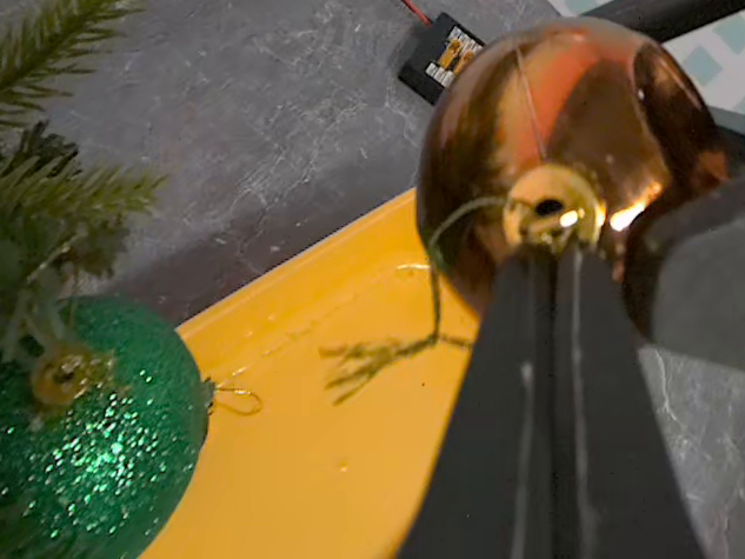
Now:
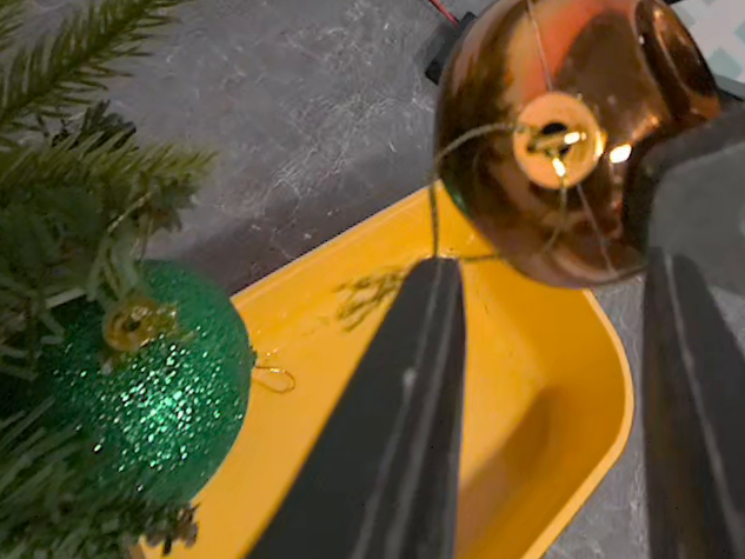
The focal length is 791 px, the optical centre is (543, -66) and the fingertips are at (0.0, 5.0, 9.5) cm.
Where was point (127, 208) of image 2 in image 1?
[49, 256]
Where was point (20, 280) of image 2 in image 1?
out of view
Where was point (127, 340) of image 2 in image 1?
[59, 393]
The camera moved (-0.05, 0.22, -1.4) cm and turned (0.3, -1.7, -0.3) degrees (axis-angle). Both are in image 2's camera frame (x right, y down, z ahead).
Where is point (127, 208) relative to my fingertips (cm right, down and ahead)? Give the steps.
Same point in image 1: (49, 256)
Lens distortion: small
Corrected for the turn = (49, 256) rotated by (-0.3, 1.7, 0.3) degrees = (78, 253)
Parallax in x = 78 - 127 = -49 px
Pixels from centre = 78 - 543 = -465 px
Depth = (focal length * move right - pixels from centre * move ahead) / parallax = (791 * (-0.05) - (-465) * (-1.4)) / (-49) = (-39.55 - 651) / (-49) = -690.55 / (-49) = 14.1 cm
Right of the camera ≈ -7.4 cm
Down from the camera ≈ 4.6 cm
From the fingertips = (right, down, depth) - fingertips = (-7.4, 4.6, 14.1) - (0.0, 5.0, 9.5) = (-7.4, -0.4, 4.6) cm
Is that point where the fingertips would close? no
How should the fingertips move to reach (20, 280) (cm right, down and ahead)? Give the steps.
Same point in image 1: out of view, so can't triangulate
Depth ≈ 14.6 cm
Right of the camera ≈ -9.7 cm
Down from the camera ≈ 6.0 cm
From the fingertips = (right, down, depth) - fingertips = (-9.7, 6.0, 14.6) - (0.0, 5.0, 9.5) = (-9.7, 1.0, 5.1) cm
Is that point where the fingertips would close? no
